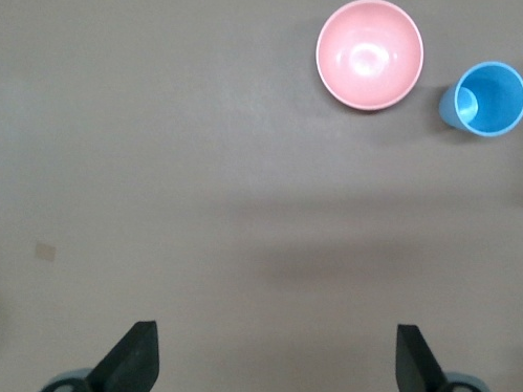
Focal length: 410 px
Input: To drag the blue cup toward the middle of the image, which side of it do you hold, right or left?
Output: left
Input: If I flick the pink bowl located at <369, 46> sideways toward whichever left-or-right border of the image is closest, does it go right or left?
Output: right
